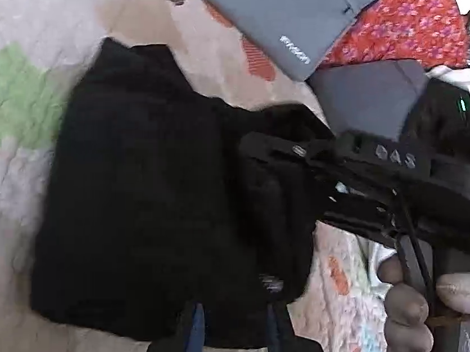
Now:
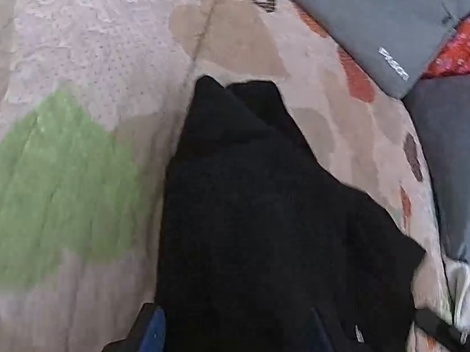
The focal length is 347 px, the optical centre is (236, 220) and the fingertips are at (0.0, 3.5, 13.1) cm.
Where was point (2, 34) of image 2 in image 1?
out of view
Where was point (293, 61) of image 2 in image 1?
[194, 42]
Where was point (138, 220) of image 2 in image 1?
[57, 126]
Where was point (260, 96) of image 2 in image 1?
[153, 53]
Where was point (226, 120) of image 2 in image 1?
[122, 63]
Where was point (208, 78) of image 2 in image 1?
[113, 40]
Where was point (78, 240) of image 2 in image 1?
[14, 133]
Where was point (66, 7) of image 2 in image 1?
out of view
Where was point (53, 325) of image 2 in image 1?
out of view
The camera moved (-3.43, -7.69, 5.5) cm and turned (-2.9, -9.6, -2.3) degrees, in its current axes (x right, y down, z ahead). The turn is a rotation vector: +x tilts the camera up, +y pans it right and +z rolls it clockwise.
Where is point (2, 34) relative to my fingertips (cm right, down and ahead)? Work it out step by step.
In image 1: out of view, so can't triangulate
Estimated depth ~ 13.5 cm
Right of the camera ~ -12.6 cm
Down from the camera ~ -10.1 cm
From the fingertips = (right, down, depth) - fingertips = (-12.6, -10.1, 13.5) - (0.0, 3.5, 13.1) = (-12.6, -13.6, 0.4) cm
Between the fingers? no
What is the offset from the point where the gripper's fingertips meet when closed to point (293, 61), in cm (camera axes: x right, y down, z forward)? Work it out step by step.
In image 1: (194, 42)
Lens distortion: too large to triangulate
Estimated depth ~ 30.5 cm
Right of the camera ~ 5.5 cm
Down from the camera ~ -15.3 cm
From the fingertips = (right, down, depth) - fingertips = (5.5, -15.3, 30.5) - (0.0, 3.5, 13.1) = (5.5, -18.8, 17.4) cm
Between the fingers? no
